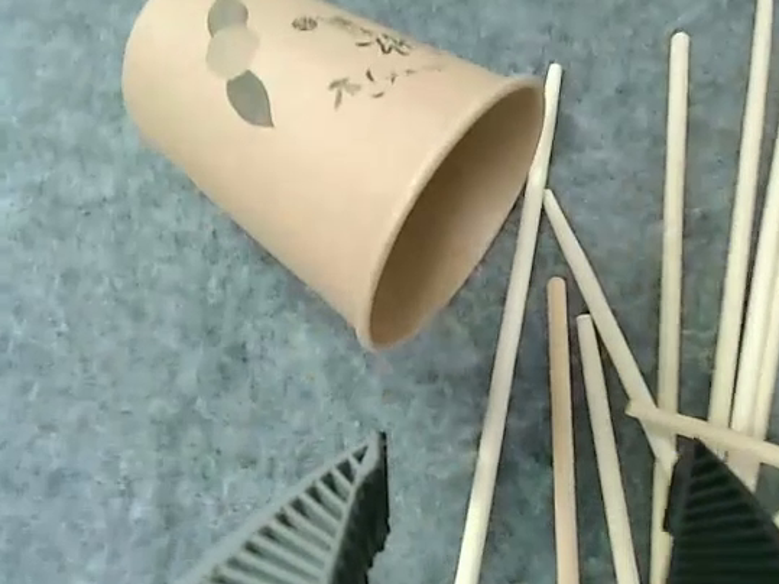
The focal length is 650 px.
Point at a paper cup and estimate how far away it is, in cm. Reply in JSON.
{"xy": [334, 158], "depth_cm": 12.3}
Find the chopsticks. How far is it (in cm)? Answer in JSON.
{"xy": [500, 421], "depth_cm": 17.7}
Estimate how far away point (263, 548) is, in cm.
9.4
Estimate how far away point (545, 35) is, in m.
0.195
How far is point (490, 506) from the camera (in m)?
0.177
